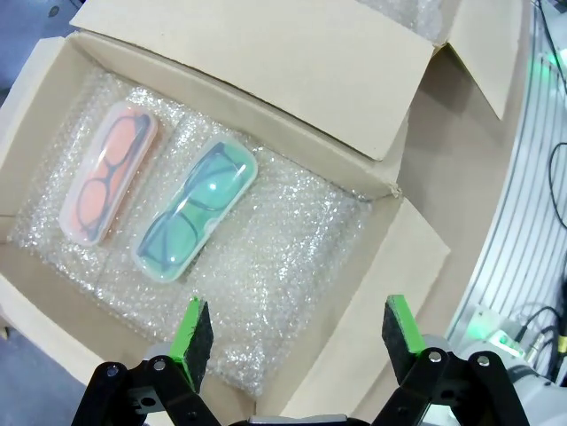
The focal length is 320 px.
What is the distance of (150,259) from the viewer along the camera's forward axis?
0.308 meters

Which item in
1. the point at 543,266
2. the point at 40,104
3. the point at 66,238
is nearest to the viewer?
the point at 40,104

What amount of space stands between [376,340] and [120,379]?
0.225 m

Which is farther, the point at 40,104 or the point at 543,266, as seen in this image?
the point at 543,266

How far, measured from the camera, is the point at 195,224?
0.305 metres

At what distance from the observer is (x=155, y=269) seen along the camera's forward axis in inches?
12.21

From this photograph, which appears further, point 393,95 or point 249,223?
point 249,223

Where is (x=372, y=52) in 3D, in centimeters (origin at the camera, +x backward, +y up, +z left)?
(-23.2, 13.4, -7.3)

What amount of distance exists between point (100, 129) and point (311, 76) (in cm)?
25.1

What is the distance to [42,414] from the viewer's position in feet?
1.899

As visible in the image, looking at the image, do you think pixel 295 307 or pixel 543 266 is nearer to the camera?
pixel 295 307

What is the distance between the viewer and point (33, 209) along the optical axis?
0.324 metres

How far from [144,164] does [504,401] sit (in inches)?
14.22

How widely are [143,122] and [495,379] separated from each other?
374 mm

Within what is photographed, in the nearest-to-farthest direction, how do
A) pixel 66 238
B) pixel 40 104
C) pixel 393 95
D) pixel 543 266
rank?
pixel 393 95, pixel 40 104, pixel 66 238, pixel 543 266

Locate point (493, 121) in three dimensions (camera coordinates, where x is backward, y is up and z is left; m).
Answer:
(-0.345, 0.127, -0.276)

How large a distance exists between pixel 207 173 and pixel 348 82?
0.157 metres

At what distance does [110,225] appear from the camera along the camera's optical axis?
331 mm

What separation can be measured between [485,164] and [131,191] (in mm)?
425

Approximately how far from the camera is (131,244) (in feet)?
1.082

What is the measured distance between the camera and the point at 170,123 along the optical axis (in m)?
0.331

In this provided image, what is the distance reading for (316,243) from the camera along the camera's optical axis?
0.338 meters

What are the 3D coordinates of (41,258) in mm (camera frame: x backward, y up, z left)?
(-326, -52, 309)
